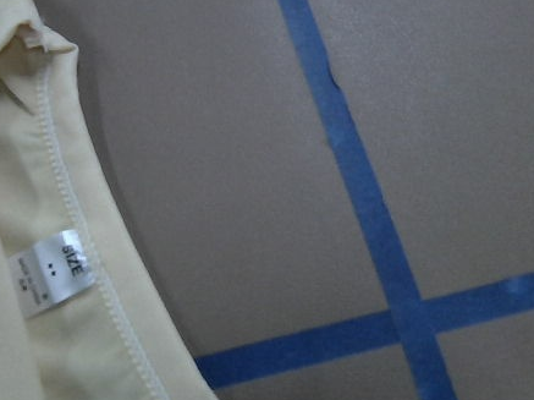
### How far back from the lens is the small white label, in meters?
0.183 m.

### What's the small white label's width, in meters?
0.024 m.

